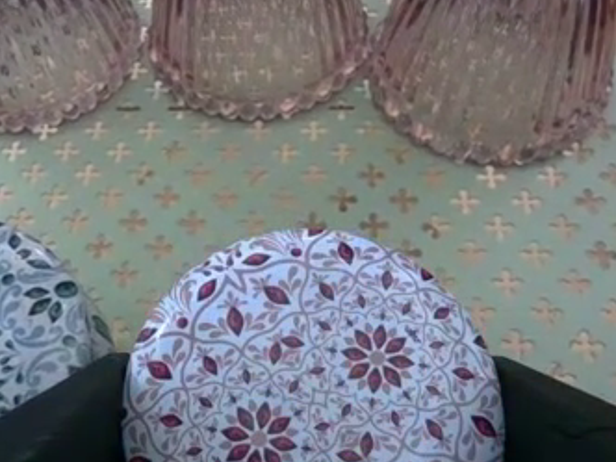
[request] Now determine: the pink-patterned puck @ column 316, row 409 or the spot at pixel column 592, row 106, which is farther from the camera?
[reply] the spot at pixel column 592, row 106
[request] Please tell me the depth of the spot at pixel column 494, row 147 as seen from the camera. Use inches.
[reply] 6.4 inches
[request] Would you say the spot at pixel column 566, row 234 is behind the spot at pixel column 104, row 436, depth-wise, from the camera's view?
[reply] yes
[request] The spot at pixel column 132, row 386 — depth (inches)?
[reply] 3.4 inches
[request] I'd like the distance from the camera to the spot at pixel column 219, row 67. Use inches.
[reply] 6.8 inches
